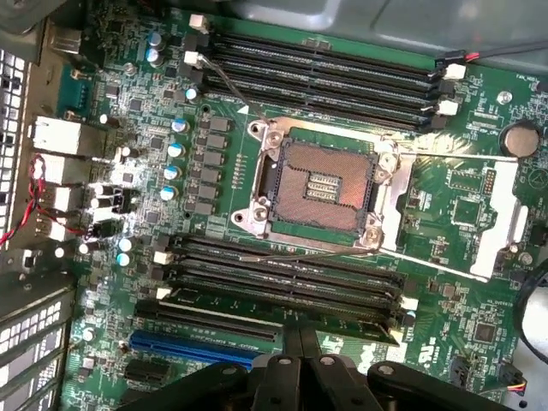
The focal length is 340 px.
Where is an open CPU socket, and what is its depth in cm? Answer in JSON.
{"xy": [320, 183], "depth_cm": 21.0}
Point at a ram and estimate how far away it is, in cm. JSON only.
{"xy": [352, 323], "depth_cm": 20.6}
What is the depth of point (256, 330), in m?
0.21
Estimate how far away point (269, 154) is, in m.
0.21
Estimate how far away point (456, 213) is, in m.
0.21
